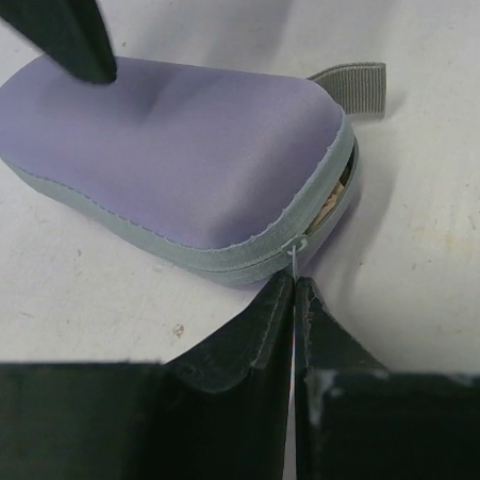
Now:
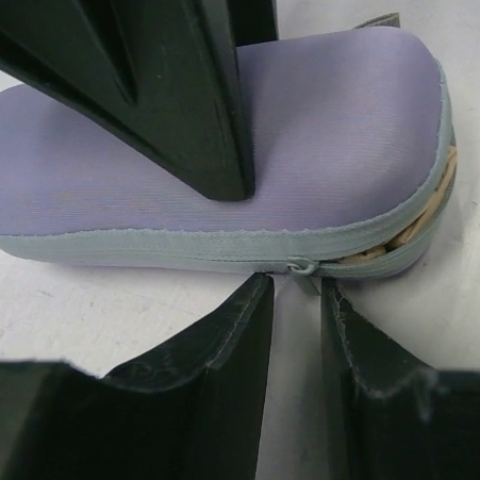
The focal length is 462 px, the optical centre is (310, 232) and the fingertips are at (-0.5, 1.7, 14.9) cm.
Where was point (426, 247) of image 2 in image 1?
[357, 249]
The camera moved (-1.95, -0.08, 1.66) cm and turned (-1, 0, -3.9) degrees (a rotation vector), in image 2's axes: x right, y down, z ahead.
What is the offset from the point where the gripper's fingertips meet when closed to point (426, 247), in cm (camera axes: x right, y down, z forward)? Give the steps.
In image 1: (357, 249)
Lens distortion: small
With the camera's turn undone = (357, 249) rotated by (1, 0, 3.9) degrees = (356, 244)
Shift in x = 356 - 426 = -70 px
Pixels from centre = 356 - 310 = 46 px
Depth = (focal length · move right - pixels from centre · move ahead) / shift = (462 · (-1.95) - 46 · 1.66) / (-70) = (-900.9 - 76.36) / (-70) = -977.26 / (-70) = 14.0 cm
Right of the camera = (x - centre x) · depth / focal length = (426 - 310) · 14.0 / 462 = 3.5 cm
Down from the camera = (y - centre y) · depth / focal length = (247 - 232) · 14.0 / 462 = 0.5 cm
From the fingertips = (right, down, depth) - fingertips = (3.5, 0.5, 14.0) - (-0.5, 1.7, 14.9) = (4.0, -1.2, -0.9) cm
Is that point where the fingertips would close? maybe
